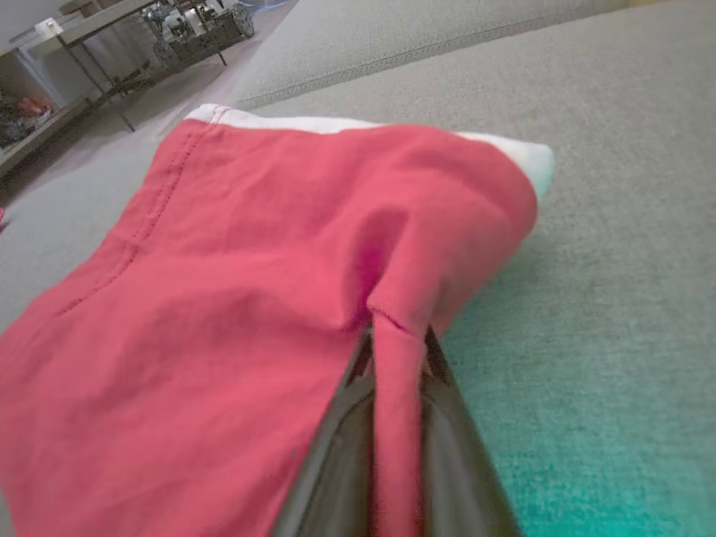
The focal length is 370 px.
> distance camera the garment at pixel (211, 299)
Report lengths in cm.
10.9 cm
> The garment at pixel (211, 299) and pixel (641, 152): distance, in cm?
15.9 cm
> the camera and pixel (641, 152) more than 5.8 cm apart?
yes
> Not the pixel distance, the real one: how far is pixel (559, 265) from pixel (636, 283), in cm?
2.2 cm
> quick q: pixel (151, 309) under 8.1 cm from the cam?
no
